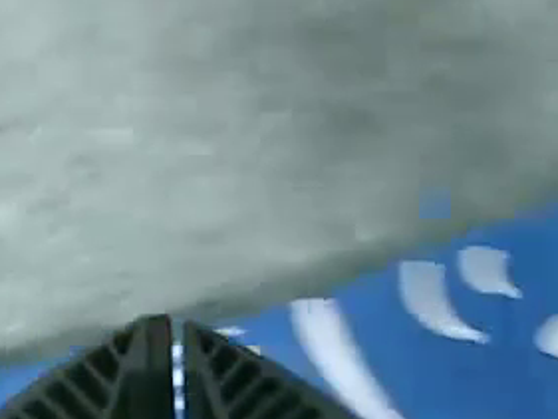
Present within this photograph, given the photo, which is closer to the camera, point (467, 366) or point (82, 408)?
point (82, 408)

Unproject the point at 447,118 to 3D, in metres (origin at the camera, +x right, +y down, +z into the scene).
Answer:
(0.041, -0.022, 0.219)

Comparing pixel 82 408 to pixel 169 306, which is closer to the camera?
pixel 82 408

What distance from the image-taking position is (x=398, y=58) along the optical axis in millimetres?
221

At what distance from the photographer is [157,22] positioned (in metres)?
0.226

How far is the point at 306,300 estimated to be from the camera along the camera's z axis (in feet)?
0.720

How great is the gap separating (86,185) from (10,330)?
41 millimetres

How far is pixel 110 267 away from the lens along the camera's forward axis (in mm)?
223

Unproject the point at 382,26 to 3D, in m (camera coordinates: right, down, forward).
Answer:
(0.025, -0.045, 0.222)

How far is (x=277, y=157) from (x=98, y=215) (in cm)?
4.8

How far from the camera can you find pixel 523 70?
21.9cm

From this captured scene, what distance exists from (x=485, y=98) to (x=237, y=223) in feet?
0.221

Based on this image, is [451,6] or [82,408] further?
[451,6]

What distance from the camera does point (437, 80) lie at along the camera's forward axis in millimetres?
220

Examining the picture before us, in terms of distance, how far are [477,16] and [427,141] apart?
33mm

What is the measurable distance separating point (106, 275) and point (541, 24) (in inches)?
4.82

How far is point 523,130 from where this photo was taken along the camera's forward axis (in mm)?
218

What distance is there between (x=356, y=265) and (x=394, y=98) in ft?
0.137

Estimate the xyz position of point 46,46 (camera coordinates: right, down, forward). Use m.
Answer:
(-0.060, -0.042, 0.228)

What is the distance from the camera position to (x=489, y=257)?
0.711 ft

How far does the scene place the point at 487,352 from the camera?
21.5 centimetres
